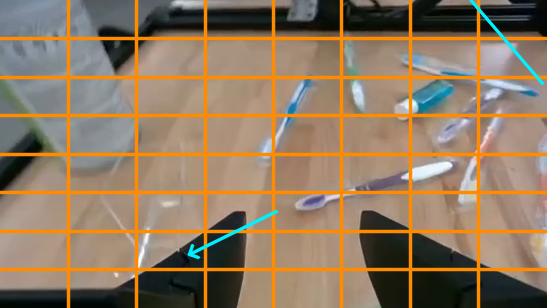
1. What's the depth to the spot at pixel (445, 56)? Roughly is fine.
That's 21 inches.
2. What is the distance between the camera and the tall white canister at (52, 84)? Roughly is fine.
12 inches or so.
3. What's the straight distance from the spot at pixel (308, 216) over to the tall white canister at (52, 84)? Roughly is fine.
About 11 inches.
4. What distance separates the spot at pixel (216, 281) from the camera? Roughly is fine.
I'd estimate 3 inches.
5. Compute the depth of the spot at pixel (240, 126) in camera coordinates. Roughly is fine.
Estimated at 17 inches.
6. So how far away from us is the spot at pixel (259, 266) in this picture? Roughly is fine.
I'd say 11 inches.
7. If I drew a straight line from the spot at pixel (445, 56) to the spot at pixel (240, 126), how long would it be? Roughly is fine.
Straight line: 14 inches.
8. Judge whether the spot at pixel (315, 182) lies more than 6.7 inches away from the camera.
Yes.
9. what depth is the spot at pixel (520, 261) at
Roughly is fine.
11 inches or so.
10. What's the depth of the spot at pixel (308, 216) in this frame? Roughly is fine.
It's roughly 12 inches from the lens.
